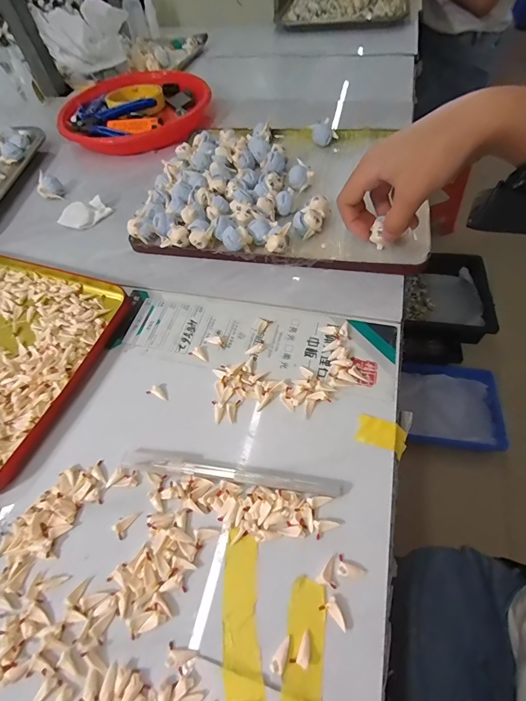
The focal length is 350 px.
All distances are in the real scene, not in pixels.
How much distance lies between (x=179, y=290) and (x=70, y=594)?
24.3cm

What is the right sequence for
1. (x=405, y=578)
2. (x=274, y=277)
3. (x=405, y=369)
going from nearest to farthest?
(x=274, y=277) → (x=405, y=578) → (x=405, y=369)

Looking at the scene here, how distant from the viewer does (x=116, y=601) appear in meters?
0.204

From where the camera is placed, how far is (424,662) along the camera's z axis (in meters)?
0.306

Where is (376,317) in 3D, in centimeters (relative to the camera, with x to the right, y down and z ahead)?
(9.7, -2.8, 30.1)

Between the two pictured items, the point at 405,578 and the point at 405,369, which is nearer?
the point at 405,578

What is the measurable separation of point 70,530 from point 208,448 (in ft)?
0.331

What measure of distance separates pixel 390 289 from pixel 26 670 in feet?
1.171

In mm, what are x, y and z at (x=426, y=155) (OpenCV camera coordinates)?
(119, -142, 255)

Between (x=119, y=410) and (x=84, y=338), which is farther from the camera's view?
(x=84, y=338)

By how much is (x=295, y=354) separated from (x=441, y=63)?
43.02 inches

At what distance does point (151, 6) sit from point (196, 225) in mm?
709

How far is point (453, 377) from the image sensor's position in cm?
103.2

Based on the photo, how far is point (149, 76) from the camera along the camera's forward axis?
552 mm

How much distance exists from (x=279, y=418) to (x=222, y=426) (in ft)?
0.143

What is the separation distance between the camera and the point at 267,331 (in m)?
0.303

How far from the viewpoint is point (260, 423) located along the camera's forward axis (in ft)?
0.849

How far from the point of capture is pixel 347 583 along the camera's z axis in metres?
0.202

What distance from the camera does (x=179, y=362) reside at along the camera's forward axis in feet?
0.960

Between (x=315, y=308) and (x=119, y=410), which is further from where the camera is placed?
(x=315, y=308)

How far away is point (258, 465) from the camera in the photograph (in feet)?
0.794

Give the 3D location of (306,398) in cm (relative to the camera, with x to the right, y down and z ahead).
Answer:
(3.2, 3.6, 26.3)

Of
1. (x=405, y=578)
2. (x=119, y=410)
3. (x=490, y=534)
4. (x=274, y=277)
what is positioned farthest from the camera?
(x=490, y=534)
